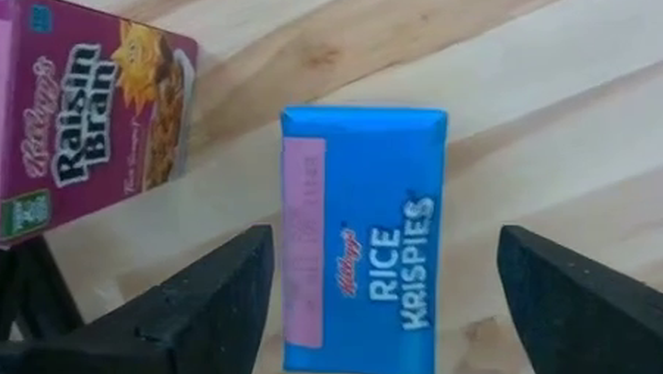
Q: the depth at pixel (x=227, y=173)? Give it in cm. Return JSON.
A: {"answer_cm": 24.7}
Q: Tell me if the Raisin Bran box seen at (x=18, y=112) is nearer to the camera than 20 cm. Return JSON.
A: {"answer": true}
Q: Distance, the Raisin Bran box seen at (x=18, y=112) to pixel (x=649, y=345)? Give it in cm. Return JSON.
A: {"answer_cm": 15.0}
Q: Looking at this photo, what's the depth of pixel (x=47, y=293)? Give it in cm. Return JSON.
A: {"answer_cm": 25.7}
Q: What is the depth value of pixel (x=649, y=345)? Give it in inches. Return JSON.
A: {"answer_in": 2.4}
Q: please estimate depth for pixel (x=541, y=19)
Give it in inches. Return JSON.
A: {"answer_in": 8.5}
